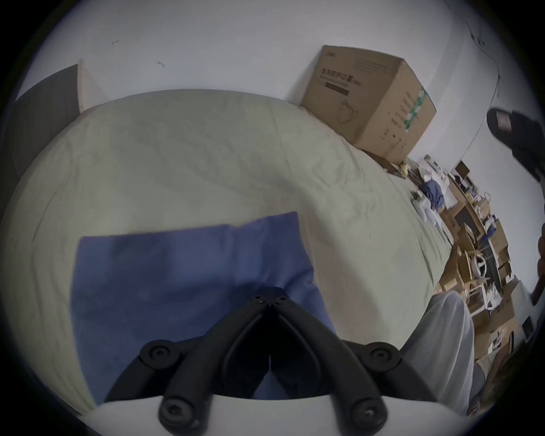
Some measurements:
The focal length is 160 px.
(1) Depth check: is pixel column 327, row 83 in front of pixel column 169, row 136 from the camera's point of view?
Solution: no
(2) Given pixel column 378, row 149 and pixel column 246, row 152, return the one farther from the camera.
Solution: pixel column 378, row 149
(3) Give me the depth of pixel column 255, row 233. (in centimeters) Say it as you would aloud.
Solution: seventeen centimetres
(4) Let me check the distance from pixel column 378, row 149 to pixel column 246, row 152. (in centimeters) Say it as you would aloud.
Solution: seventy-three centimetres
(5) Depth to pixel column 259, row 233, please. (in centimeters) Say it as you would aloud.
Solution: seventeen centimetres
(6) How far from the camera would you say pixel column 342, row 295 is (centimeters)? Say it as you would aloud.
Solution: sixteen centimetres
